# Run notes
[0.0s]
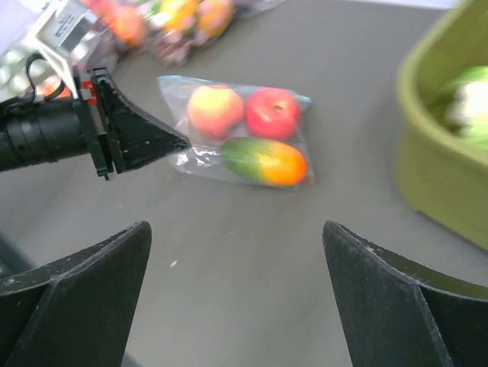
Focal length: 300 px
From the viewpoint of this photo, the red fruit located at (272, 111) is 39.3 centimeters away.
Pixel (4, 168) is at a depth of 26.0 centimeters.
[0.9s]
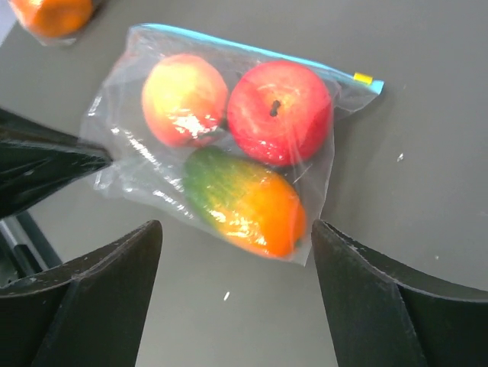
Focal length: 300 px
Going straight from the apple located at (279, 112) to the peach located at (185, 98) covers 7.2 centimeters.
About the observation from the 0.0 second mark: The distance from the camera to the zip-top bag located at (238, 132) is 40.6 centimeters.
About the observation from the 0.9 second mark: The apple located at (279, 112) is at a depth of 20.3 centimeters.
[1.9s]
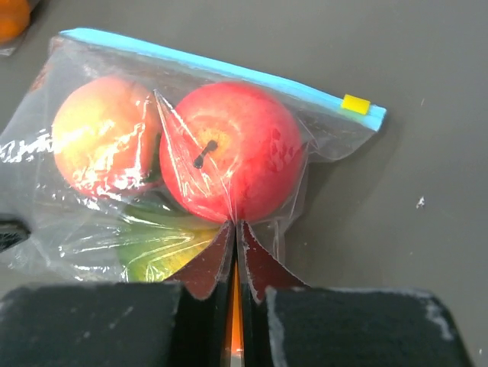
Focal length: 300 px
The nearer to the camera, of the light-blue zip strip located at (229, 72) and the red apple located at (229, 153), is the red apple.
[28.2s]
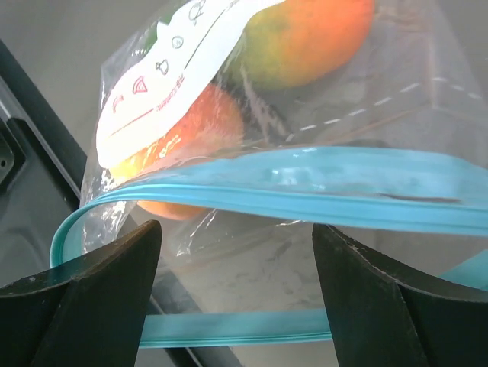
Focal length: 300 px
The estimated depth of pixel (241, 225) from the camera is 19.4 centimeters.
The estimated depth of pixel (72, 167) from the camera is 25.1 centimeters.
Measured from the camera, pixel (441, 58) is 15.7 centimeters away.
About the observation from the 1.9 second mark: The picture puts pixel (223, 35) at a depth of 23.2 centimeters.
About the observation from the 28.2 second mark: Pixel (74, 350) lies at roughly 7.2 centimeters from the camera.
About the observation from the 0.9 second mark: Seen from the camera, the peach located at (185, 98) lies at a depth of 22.1 centimeters.
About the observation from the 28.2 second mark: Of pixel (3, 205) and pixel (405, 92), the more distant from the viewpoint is pixel (3, 205).
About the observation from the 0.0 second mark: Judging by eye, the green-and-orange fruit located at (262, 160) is 36.9 centimeters from the camera.
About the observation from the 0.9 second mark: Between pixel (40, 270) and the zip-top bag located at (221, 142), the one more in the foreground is the zip-top bag located at (221, 142).
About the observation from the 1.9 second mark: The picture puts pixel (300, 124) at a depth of 18.2 centimeters.
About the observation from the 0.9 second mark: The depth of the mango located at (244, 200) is 20.2 centimeters.
